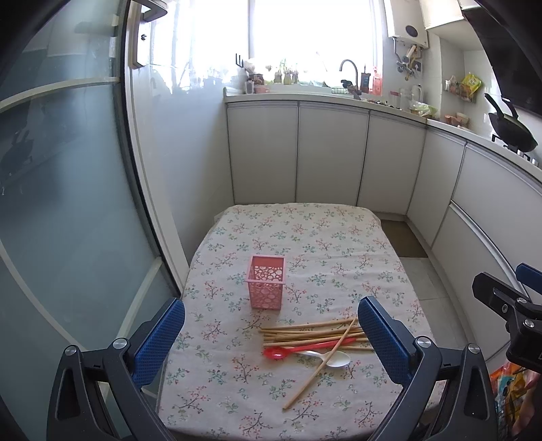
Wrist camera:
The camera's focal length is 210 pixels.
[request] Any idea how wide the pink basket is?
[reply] about 0.075 m
